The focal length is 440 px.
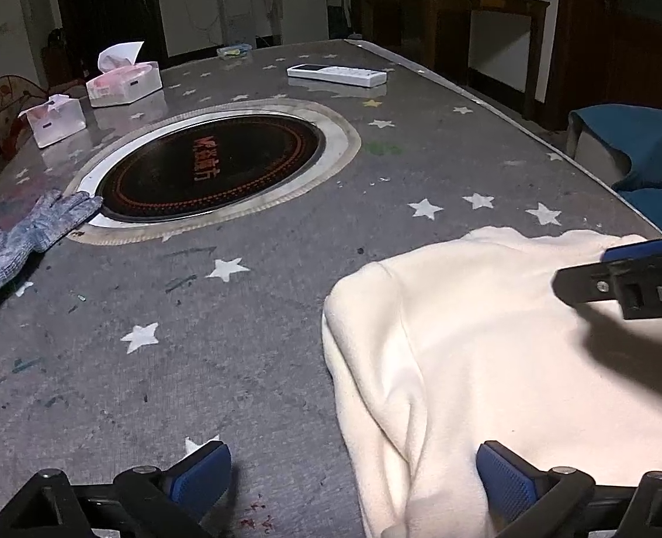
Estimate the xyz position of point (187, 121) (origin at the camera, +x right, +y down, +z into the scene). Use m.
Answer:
(-0.185, -0.197, 0.522)

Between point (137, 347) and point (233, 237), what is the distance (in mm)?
105

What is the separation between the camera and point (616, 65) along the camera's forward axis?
1.713 m

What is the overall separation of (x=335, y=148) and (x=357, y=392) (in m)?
0.281

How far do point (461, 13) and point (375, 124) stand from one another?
2768mm

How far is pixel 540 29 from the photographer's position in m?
1.950

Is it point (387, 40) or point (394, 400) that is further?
point (387, 40)

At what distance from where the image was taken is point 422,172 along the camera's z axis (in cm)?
35.3

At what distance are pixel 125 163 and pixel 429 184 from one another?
12.99 inches

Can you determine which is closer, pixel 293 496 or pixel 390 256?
pixel 293 496

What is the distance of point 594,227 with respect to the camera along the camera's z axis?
28.6 cm

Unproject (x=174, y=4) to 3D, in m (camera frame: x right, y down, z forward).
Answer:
(-1.631, -2.839, 3.733)

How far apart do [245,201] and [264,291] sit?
113 mm

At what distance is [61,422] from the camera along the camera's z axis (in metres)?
0.183

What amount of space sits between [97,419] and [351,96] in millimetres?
477

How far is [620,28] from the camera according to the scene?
1.582 m

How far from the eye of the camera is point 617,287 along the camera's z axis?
0.157m

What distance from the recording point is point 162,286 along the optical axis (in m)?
0.259

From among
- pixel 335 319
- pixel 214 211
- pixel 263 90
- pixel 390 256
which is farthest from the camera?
pixel 263 90

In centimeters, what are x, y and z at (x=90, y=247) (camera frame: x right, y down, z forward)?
(-19.0, -2.3, 30.7)

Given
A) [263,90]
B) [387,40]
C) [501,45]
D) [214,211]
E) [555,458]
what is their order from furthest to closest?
[387,40] > [501,45] > [263,90] > [214,211] > [555,458]

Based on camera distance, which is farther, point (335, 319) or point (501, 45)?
point (501, 45)

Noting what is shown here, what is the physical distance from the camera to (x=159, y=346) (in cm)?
21.9
